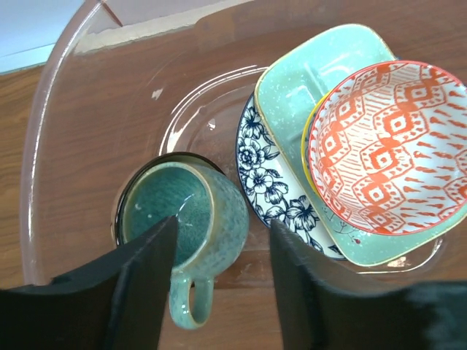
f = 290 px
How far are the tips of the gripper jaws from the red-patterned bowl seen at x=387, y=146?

~16.6 centimeters

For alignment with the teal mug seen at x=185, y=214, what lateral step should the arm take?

left: 4.2 centimeters

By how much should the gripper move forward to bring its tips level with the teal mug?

~7.6 centimeters

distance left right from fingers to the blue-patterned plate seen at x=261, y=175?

right: 3.3 centimeters

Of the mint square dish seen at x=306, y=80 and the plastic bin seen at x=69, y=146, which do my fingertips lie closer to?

the mint square dish

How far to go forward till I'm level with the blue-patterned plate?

~11.8 centimeters

